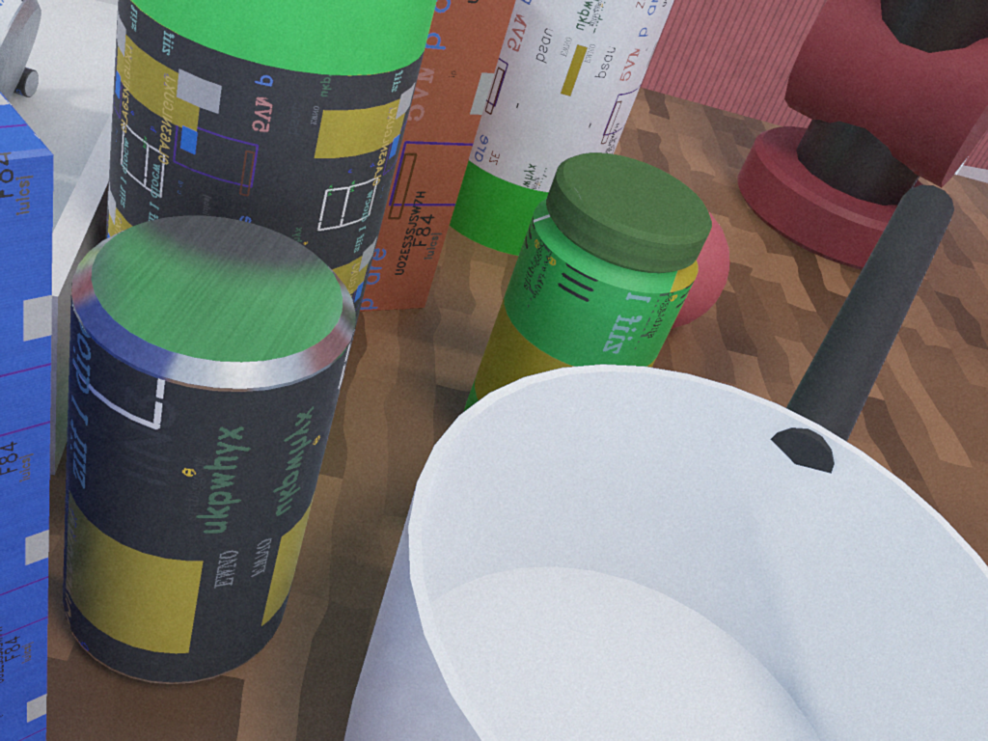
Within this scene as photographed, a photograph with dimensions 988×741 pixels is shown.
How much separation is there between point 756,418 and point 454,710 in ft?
0.512

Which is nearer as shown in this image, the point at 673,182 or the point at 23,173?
the point at 23,173

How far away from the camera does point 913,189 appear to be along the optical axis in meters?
0.422

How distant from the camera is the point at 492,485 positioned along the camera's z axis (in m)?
0.310

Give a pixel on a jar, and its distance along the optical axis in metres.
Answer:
[596, 272], 0.331 metres

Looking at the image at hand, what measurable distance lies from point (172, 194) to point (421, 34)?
0.085 meters

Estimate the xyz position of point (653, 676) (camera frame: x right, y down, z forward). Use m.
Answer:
(0.054, 0.103, 0.334)

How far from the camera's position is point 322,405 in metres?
0.241

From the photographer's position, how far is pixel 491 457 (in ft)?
0.973

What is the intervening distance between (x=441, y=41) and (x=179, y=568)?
0.222 metres

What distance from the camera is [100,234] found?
34.3cm

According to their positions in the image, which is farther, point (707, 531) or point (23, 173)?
point (707, 531)

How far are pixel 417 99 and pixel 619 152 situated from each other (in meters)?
0.306

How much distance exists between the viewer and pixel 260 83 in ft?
0.856

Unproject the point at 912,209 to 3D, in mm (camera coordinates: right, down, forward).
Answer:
(171, -66, 406)

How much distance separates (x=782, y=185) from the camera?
0.626 metres

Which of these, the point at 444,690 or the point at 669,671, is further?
the point at 669,671

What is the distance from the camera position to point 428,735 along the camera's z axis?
212 millimetres
